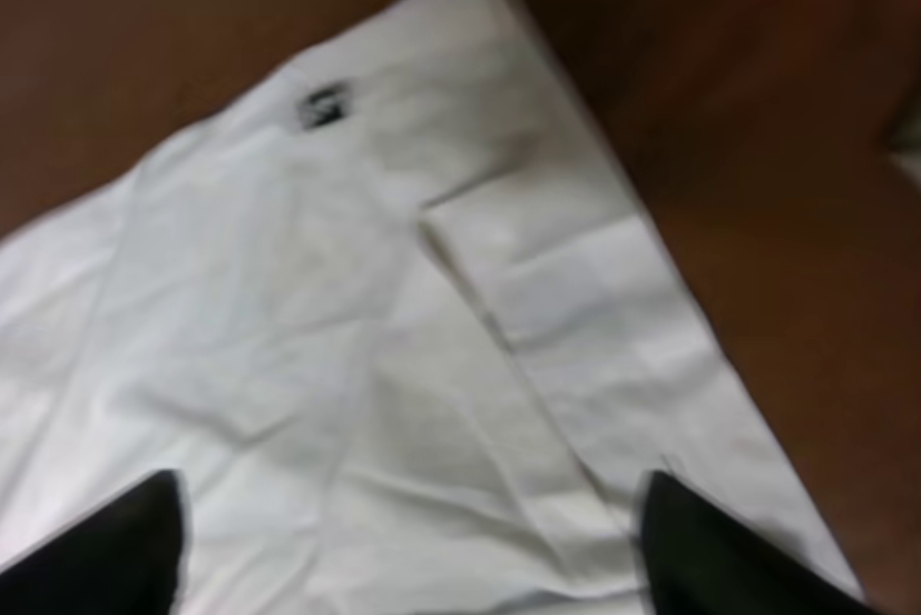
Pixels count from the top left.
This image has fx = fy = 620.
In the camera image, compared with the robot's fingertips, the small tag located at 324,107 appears higher.
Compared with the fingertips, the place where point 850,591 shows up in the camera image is lower.
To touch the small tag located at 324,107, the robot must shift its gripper 1.4 inches left, 1.4 inches up and 7.6 inches forward.
